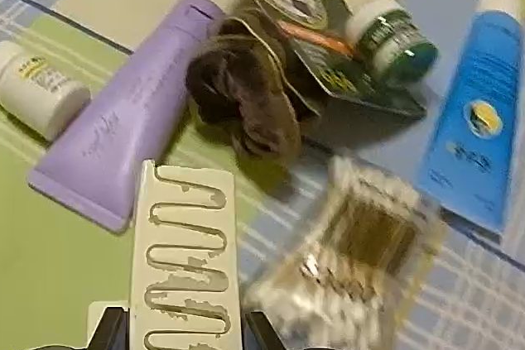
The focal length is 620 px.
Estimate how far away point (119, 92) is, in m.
0.247
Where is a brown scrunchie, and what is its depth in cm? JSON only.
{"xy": [247, 94], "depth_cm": 21.6}
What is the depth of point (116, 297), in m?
0.218
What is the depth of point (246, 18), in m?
0.223
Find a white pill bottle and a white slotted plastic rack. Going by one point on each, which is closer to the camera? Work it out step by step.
White pill bottle: pixel (31, 90), depth: about 23.7 cm
White slotted plastic rack: pixel (189, 268), depth: about 13.6 cm
Depths: 13.6 < 23.7
Closer: white slotted plastic rack
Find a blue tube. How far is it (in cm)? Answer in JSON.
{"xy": [479, 111], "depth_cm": 25.3}
